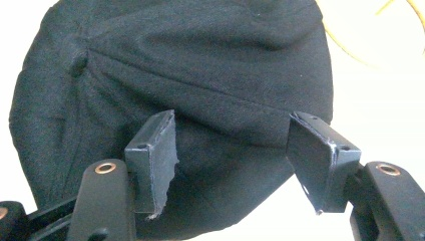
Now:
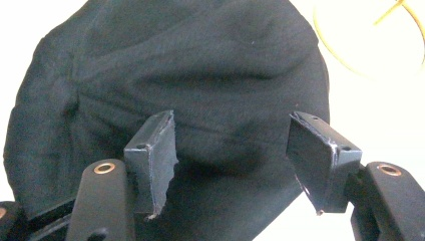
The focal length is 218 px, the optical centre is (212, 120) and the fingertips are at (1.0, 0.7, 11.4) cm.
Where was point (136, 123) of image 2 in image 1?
[144, 80]
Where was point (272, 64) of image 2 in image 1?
[277, 34]
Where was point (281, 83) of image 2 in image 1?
[285, 55]
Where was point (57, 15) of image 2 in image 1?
out of view
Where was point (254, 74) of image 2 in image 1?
[259, 43]
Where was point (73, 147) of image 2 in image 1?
[80, 108]
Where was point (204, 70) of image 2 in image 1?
[211, 33]
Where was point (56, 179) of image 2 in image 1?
[62, 139]
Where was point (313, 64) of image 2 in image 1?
[317, 39]
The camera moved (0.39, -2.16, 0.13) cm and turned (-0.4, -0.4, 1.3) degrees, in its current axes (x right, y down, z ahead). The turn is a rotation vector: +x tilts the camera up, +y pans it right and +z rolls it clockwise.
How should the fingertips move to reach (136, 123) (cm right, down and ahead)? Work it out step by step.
Same point in image 1: (144, 80)
Lens distortion: small
With the camera's turn undone = (144, 80) rotated by (0.4, 0.4, -1.3) degrees = (145, 80)
Disparity in y = 80 - 123 = -43 px
Pixels from centre = 80 - 120 = -40 px
Depth = (focal length * move down - pixels from centre * move ahead) / disparity = (218 * (-2.16) - (-40) * 0.13) / (-43) = (-470.88 - (-5.2)) / (-43) = -465.68 / (-43) = 10.8 cm
Right of the camera = (x - centre x) * depth / focal length = (136 - 212) * 10.8 / 218 = -3.8 cm
Down from the camera = (y - centre y) * depth / focal length = (123 - 120) * 10.8 / 218 = 0.1 cm
From the fingertips = (right, down, depth) - fingertips = (-3.8, 0.1, 10.8) - (1.0, 0.7, 11.4) = (-4.8, -0.6, -0.6) cm
Between the fingers? maybe
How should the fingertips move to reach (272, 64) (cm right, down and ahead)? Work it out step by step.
Same point in image 1: (277, 34)
Lens distortion: small
With the camera's turn undone = (277, 34) rotated by (0.4, 0.4, -1.3) degrees = (277, 31)
Disparity in y = 31 - 64 = -33 px
Pixels from centre = 31 - 120 = -89 px
Depth = (focal length * move down - pixels from centre * move ahead) / disparity = (218 * (-2.16) - (-89) * 0.13) / (-33) = (-470.88 - (-11.57)) / (-33) = -459.31 / (-33) = 13.9 cm
Right of the camera = (x - centre x) * depth / focal length = (272 - 212) * 13.9 / 218 = 3.8 cm
Down from the camera = (y - centre y) * depth / focal length = (64 - 120) * 13.9 / 218 = -3.6 cm
From the fingertips = (right, down, depth) - fingertips = (3.8, -3.6, 13.9) - (1.0, 0.7, 11.4) = (2.8, -4.3, 2.5) cm
Between the fingers? no
